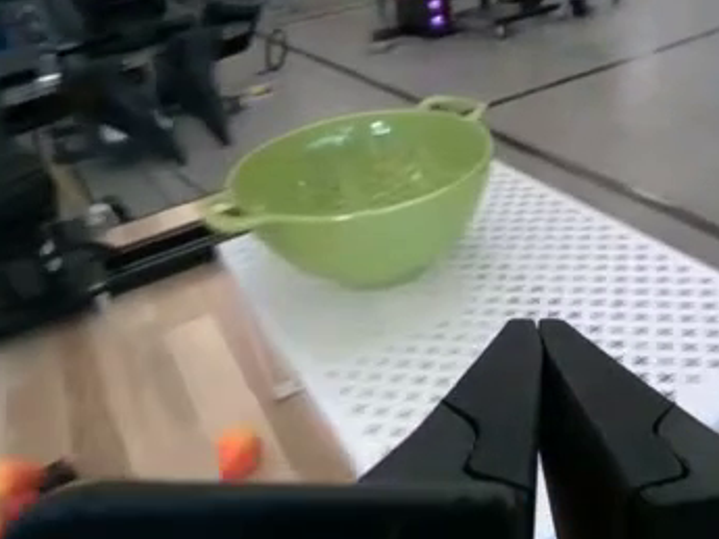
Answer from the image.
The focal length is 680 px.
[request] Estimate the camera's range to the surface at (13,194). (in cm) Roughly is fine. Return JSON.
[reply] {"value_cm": 67}
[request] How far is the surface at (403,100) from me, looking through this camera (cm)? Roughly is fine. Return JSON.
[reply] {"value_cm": 361}
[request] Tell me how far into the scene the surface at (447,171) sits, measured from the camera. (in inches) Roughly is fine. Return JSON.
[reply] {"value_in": 17}
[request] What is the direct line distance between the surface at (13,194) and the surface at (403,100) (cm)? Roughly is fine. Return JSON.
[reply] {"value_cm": 310}
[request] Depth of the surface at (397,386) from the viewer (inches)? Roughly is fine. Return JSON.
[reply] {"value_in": 13}
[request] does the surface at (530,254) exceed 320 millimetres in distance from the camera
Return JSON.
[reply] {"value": true}
